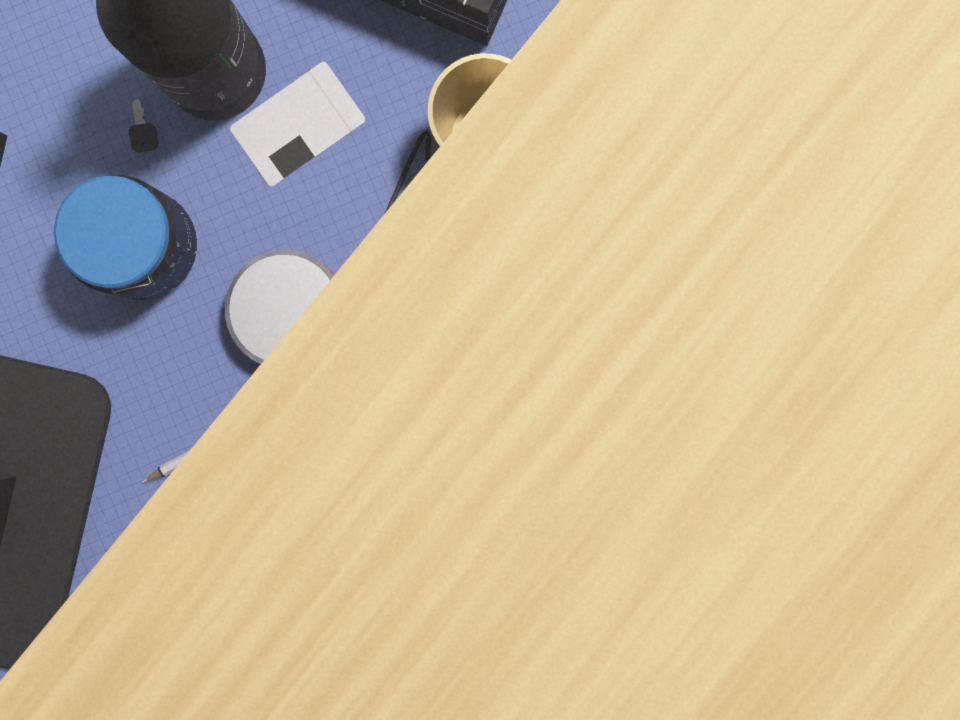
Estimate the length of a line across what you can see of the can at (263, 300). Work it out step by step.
Physical size ≈ 7.9 cm
Opposite edges: (232, 338), (303, 253)
Size in pixels = √((303 - 232)² + (338 - 253)²) = 111 px
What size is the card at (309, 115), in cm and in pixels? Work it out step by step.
Physical size ≈ 8.5 cm
Opposite edges: (250, 157), (345, 90)
Size in pixels = √((345 - 250)² + (157 - 90)²) = 116 px
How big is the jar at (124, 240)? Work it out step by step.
Physical size ≈ 7.7 cm
Opposite edges: (111, 293), (139, 180)
Size in pixels = √((139 - 111)² + (293 - 180)²) = 116 px
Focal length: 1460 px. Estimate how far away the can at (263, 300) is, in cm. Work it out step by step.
Distance = focal length · physical size / size in pixels = 1460 · 7.9 / 111 = 103.9 cm
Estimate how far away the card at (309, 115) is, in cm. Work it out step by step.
Distance = focal length · physical size / size in pixels = 1460 · 8.5 / 116 = 107.0 cm
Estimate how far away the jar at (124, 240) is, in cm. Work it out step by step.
Distance = focal length · physical size / size in pixels = 1460 · 7.7 / 116 = 96.9 cm
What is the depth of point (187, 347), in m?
1.066
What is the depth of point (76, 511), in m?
1.055
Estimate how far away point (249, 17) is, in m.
1.070
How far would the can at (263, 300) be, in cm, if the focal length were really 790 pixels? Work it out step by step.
Distance = focal length · physical size / size in pixels = 790 · 7.9 / 111 = 56.2 cm
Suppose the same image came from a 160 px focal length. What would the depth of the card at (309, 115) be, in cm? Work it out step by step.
Distance = focal length · physical size / size in pixels = 160 · 8.5 / 116 = 11.7 cm
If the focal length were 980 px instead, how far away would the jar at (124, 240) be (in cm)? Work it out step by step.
Distance = focal length · physical size / size in pixels = 980 · 7.7 / 116 = 65.1 cm
